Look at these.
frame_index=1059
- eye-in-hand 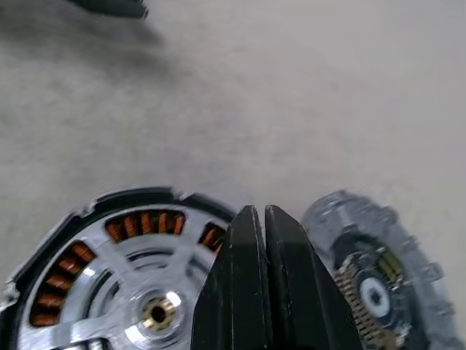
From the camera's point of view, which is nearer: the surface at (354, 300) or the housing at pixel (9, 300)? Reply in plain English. For the surface at (354, 300) versus the housing at pixel (9, 300), closer to the camera is the housing at pixel (9, 300).
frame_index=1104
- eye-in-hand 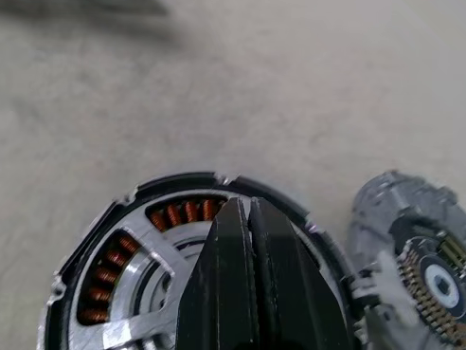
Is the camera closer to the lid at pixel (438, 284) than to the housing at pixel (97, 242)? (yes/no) no
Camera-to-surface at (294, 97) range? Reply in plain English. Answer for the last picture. From where the picture was taken, the surface at (294, 97) is about 20.7 centimetres away.
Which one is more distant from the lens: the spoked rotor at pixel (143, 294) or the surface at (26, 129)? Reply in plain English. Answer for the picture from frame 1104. Depth comparison of the spoked rotor at pixel (143, 294) and the surface at (26, 129): the farther is the surface at (26, 129).
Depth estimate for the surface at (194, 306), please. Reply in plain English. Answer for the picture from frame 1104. The surface at (194, 306) appears at a camera distance of 6.7 centimetres.
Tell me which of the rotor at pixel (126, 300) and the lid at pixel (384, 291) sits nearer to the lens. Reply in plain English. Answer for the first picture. Of the two, the rotor at pixel (126, 300) and the lid at pixel (384, 291), the one nearest the camera is the rotor.
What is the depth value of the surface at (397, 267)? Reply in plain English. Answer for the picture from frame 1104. Measured from the camera, the surface at (397, 267) is 13.8 centimetres away.
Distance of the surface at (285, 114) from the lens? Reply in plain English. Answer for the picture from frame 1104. The z-distance from the camera to the surface at (285, 114) is 19.9 centimetres.
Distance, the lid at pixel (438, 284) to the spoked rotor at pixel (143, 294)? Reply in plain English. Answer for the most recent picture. The spoked rotor at pixel (143, 294) lies at a distance from the lid at pixel (438, 284) of about 11.2 centimetres.
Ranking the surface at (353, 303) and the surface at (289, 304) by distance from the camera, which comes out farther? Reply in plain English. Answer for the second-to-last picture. In terms of distance to the camera, between the surface at (353, 303) and the surface at (289, 304) the larger belongs to the surface at (353, 303).
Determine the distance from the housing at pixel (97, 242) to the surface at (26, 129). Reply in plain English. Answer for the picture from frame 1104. In the real scene, the housing at pixel (97, 242) and the surface at (26, 129) are separated by 8.2 centimetres, point to point.
